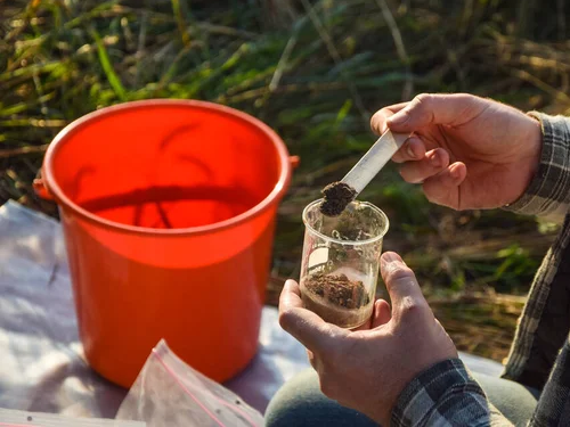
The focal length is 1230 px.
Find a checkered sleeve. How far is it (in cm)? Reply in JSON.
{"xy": [560, 164], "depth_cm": 100.7}
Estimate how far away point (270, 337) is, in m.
1.251
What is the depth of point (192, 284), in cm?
107.1
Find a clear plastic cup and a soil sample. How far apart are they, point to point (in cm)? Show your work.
Clear plastic cup: at (342, 262), depth ≈ 89.4 cm
Soil sample: at (336, 297), depth ≈ 88.5 cm
Gap in the image plane ≈ 2.5 cm
Depth gap = 89.4 - 88.5 = 0.9 cm
Distance = √(gap in the image plane² + depth gap²) = √(2.5² + 0.9²) = 2.7 cm
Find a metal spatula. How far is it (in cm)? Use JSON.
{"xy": [374, 159], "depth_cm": 94.1}
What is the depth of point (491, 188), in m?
1.032
